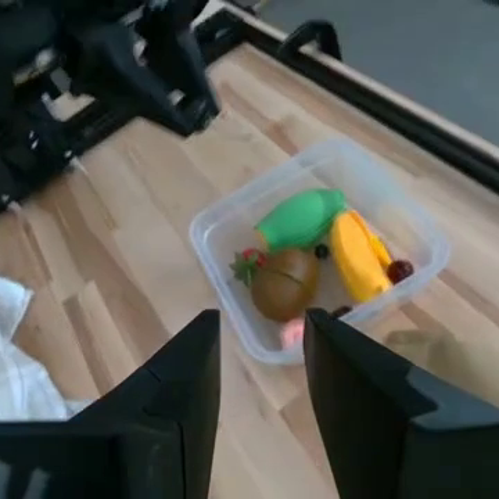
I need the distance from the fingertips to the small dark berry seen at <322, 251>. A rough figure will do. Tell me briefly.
roughly 323 millimetres

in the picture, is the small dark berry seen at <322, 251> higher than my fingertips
yes

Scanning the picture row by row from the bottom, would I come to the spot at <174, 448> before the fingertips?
yes

